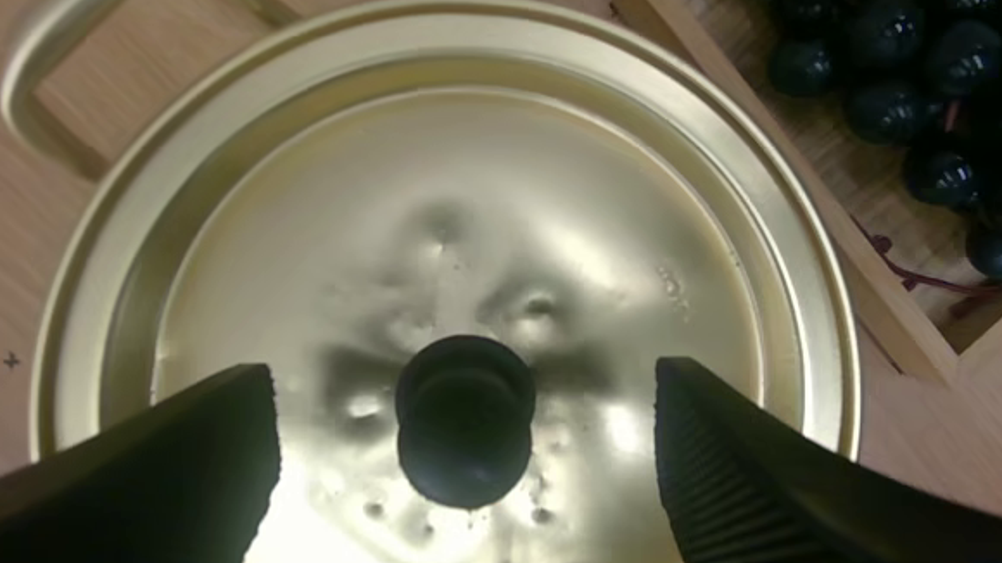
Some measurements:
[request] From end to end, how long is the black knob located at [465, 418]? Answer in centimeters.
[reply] 3.3 centimeters
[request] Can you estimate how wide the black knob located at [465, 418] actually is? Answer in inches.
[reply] 0.9 inches
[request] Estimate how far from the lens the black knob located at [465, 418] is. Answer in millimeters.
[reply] 113 millimeters
